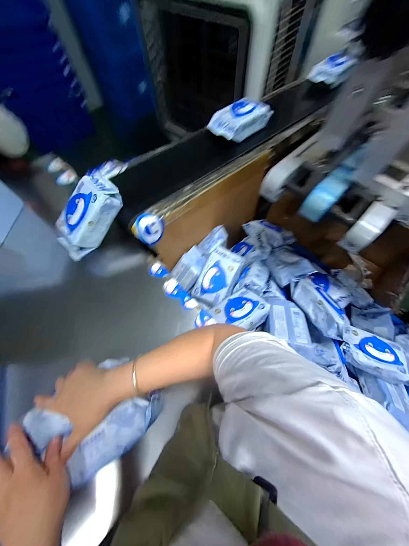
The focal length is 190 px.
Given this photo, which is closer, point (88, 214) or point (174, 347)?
point (174, 347)

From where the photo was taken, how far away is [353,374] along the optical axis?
65.2 cm

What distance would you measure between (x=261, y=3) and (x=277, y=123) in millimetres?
623

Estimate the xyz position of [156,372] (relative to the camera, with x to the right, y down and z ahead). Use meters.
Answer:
(-0.079, 0.163, 0.312)

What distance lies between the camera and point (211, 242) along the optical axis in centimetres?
69.0

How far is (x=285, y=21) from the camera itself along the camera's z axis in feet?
2.41

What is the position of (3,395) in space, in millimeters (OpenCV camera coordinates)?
(-459, 279, 435)

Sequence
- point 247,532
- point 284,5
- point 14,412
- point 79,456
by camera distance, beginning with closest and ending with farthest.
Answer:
point 247,532, point 79,456, point 14,412, point 284,5

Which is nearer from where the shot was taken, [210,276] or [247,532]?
[247,532]

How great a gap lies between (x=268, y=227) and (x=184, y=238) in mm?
367

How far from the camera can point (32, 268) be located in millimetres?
755

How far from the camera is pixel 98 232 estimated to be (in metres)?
0.50

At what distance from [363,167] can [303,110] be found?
98.7 cm

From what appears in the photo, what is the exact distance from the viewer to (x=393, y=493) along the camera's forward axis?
0.325 ft

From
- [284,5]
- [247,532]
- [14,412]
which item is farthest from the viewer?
[284,5]

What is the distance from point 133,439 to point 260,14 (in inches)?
49.83

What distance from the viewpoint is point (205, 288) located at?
61.4 cm

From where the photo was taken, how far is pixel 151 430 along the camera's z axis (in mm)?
437

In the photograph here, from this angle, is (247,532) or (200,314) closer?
(247,532)

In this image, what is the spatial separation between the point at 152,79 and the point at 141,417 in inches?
66.45

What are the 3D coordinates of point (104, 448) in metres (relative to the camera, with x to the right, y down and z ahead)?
(-0.157, 0.277, 0.301)

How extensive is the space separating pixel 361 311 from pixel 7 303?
53.77 inches

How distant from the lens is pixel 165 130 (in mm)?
1361
